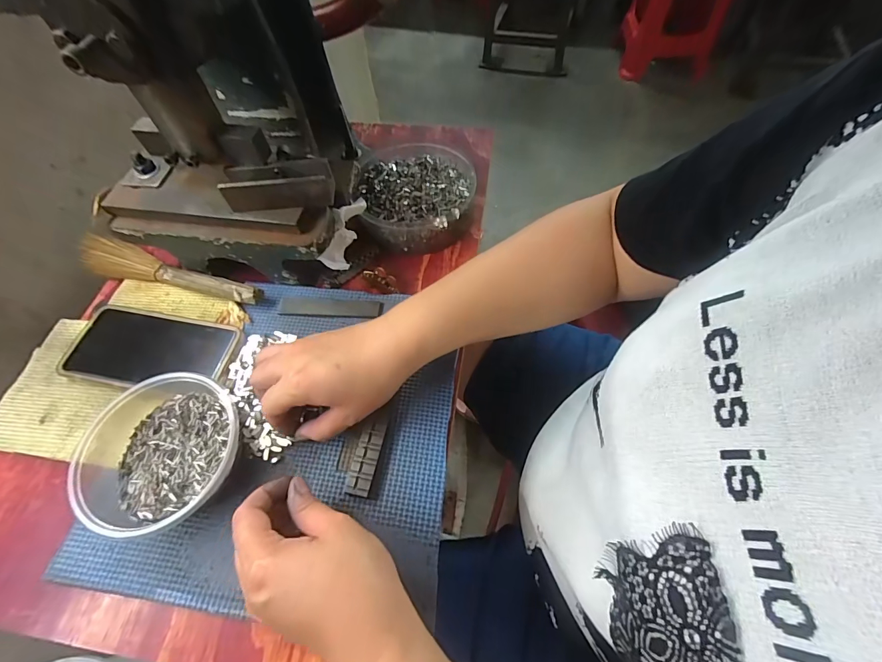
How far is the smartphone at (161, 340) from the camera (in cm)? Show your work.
Edge pixels: (79, 338), (226, 364)
Actual span parallel to the image plane: about 13.8 cm
Span in the image = sqrt((226 - 79)^2 + (364 - 338)^2) = 149 px
Focal length: about 400 px
Depth = focal length * actual span / span in the image = 400 * 13.8 / 149 = 37.0 cm
